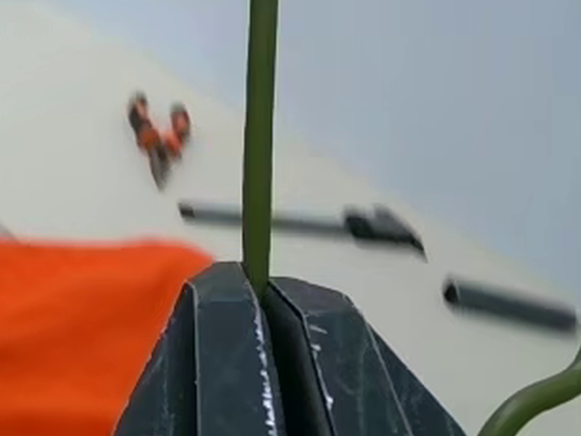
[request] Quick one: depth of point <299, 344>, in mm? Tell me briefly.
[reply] 75mm from the camera.
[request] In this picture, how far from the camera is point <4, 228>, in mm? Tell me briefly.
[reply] 439mm, roughly.
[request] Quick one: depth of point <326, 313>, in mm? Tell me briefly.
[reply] The depth is 78mm.
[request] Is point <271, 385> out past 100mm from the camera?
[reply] Nope.
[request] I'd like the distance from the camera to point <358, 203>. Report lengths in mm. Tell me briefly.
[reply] Somewhere near 672mm.
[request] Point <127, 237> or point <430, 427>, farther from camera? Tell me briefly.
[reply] Point <127, 237>, it's more distant.
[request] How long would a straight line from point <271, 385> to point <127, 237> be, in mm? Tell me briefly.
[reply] About 429mm.
